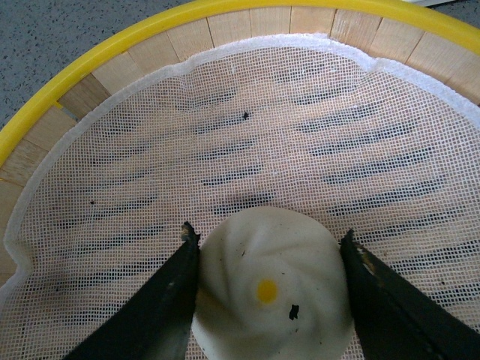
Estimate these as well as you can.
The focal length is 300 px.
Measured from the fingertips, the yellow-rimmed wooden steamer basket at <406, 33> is 3.7 inches away.
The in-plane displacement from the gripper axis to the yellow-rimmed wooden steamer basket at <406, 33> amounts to 2.1 inches to the right and 2.5 inches up.
